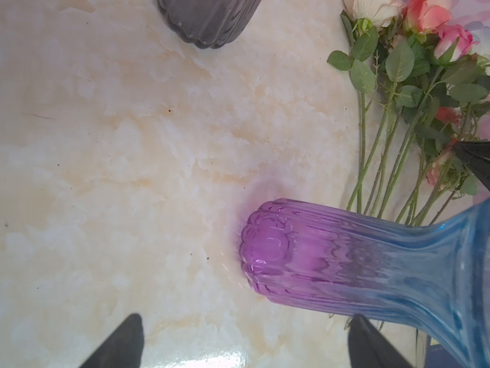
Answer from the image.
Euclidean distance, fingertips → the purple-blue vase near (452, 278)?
Approximately 11.1 cm.
